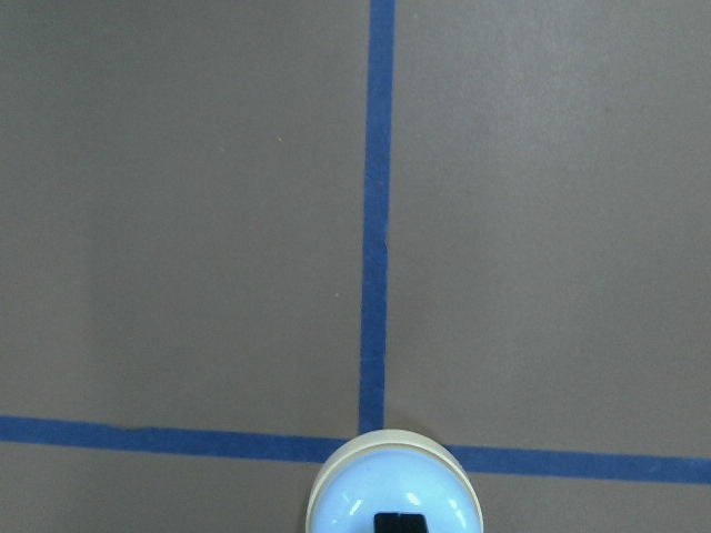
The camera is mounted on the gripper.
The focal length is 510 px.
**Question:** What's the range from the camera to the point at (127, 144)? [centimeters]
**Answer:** Somewhere near 20.9 cm.

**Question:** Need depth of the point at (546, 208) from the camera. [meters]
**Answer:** Approximately 0.205 m.

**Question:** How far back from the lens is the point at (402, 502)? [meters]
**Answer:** Approximately 0.168 m.

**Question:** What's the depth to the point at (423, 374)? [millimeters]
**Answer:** About 203 mm from the camera.

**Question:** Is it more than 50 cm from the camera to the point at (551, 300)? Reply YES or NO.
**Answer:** NO

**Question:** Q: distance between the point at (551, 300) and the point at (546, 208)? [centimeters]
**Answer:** Approximately 3.7 cm.

